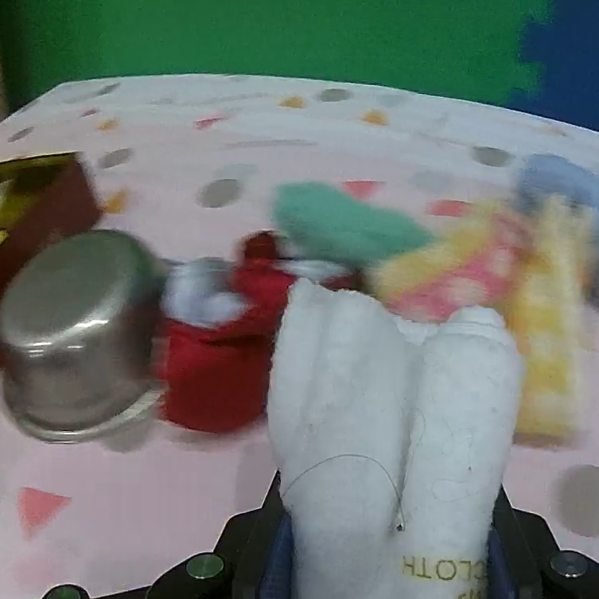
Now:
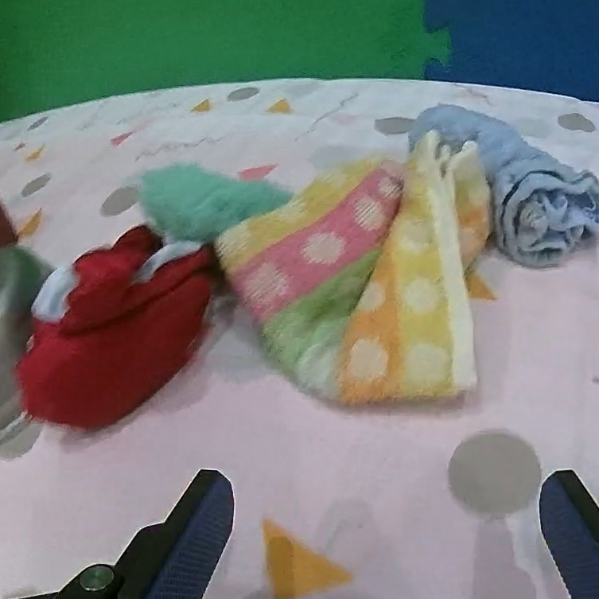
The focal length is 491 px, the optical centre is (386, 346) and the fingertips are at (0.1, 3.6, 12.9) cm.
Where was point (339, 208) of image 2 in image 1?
[476, 254]
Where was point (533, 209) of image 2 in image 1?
out of view
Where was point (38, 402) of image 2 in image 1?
[172, 406]
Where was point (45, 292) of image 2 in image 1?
[180, 295]
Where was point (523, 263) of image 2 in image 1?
out of view
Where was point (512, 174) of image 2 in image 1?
out of view
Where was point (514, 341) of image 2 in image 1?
out of view
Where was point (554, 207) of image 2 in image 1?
out of view
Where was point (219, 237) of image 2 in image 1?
[370, 267]
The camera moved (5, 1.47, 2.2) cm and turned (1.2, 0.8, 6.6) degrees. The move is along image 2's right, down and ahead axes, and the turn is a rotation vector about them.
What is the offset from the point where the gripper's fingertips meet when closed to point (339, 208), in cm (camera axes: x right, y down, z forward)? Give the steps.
Same point in image 1: (476, 254)
Lens distortion: small
With the camera's turn undone = (476, 254) rotated by (-1.2, -0.8, -6.6) degrees = (458, 256)
Shift in x = 458 - 339 = 119 px
Pixels from centre = 458 - 386 = 72 px
Depth = (focal length * move right - pixels from centre * move ahead) / shift = (491 * 5 - 72 * 2.2) / 119 = (2455 - 158.4) / 119 = 2296.6 / 119 = 19.3 cm
Right of the camera ≈ -1.9 cm
Down from the camera ≈ -5.6 cm
Offset = (right, down, depth) - fingertips = (-1.9, -5.6, 19.3) - (0.1, 3.6, 12.9) = (-2.0, -9.2, 6.4) cm
Between the fingers? no
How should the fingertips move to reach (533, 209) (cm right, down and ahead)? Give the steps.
Same point in image 1: out of view, so can't triangulate
Depth by eye ≈ 20.3 cm
Right of the camera ≈ 6.5 cm
Down from the camera ≈ -6.0 cm
Offset = (right, down, depth) - fingertips = (6.5, -6.0, 20.3) - (0.1, 3.6, 12.9) = (6.4, -9.6, 7.4) cm
Between the fingers? no
